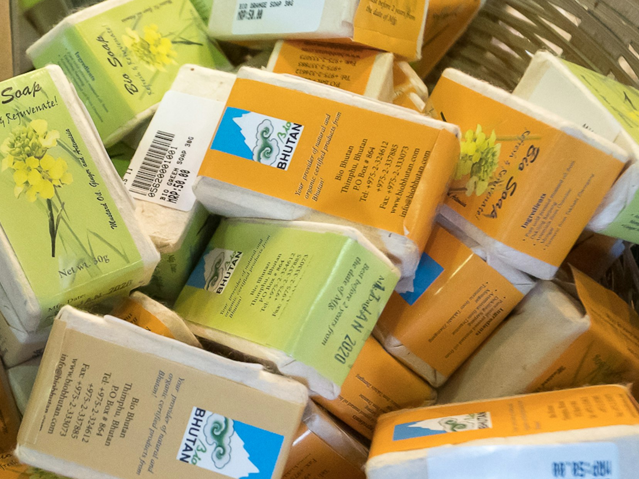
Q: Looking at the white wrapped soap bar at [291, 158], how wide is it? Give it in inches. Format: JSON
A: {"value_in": 1.9}
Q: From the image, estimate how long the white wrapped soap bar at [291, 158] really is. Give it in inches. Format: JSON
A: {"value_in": 4.2}
